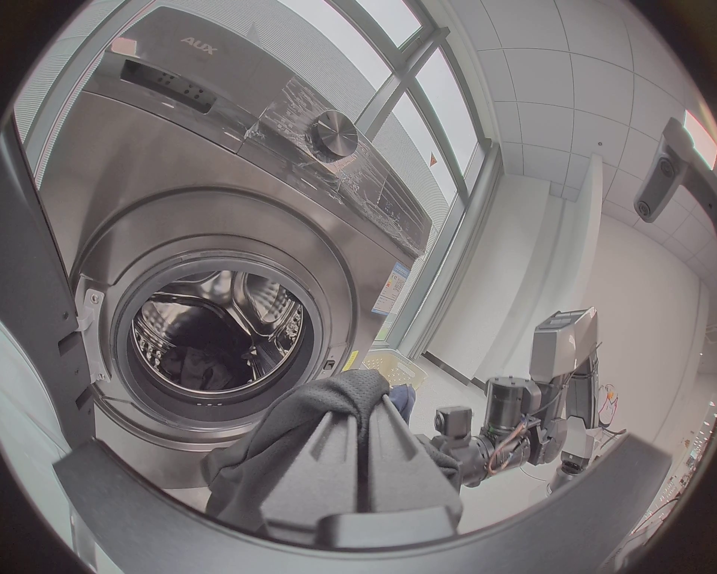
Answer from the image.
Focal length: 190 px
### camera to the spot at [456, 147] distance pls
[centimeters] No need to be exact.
It's about 162 cm away.

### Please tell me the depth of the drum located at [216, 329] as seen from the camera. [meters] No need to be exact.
Depth: 0.46 m.

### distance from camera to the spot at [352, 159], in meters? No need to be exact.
I'd estimate 0.22 m.

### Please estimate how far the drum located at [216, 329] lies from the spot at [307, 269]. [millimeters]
roughly 402 mm

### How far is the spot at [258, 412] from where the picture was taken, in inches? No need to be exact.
12 in or so.

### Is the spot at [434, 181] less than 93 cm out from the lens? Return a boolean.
false

